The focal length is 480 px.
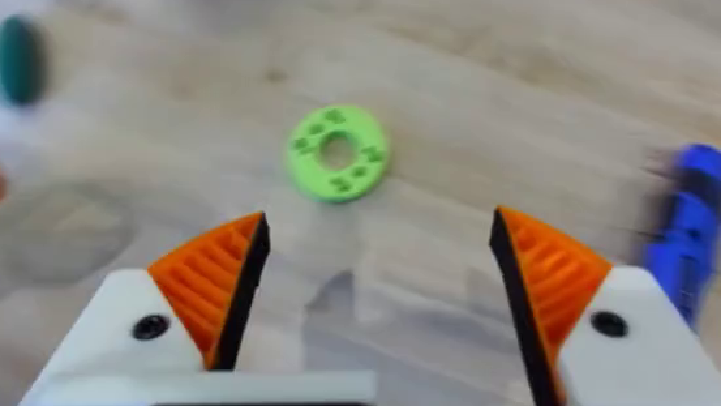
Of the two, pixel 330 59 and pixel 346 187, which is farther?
pixel 330 59

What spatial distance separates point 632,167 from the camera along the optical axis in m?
0.444

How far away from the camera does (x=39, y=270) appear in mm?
421

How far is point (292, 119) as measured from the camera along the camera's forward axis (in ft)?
1.477

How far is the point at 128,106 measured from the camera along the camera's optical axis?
0.451m

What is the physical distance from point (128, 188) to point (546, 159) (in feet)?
1.268

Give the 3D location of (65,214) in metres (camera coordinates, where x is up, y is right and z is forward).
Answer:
(-0.010, -0.262, 0.431)

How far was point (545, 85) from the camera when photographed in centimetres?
45.8

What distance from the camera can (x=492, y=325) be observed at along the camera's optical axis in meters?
0.417

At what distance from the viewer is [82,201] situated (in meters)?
0.433

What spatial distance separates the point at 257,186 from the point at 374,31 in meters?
0.190

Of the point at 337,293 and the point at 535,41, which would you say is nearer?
the point at 337,293

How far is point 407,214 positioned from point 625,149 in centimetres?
21.9

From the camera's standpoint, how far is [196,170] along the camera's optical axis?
1.443 ft

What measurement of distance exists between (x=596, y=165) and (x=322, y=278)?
0.276m

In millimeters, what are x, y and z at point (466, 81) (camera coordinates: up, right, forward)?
(118, 103, 459)
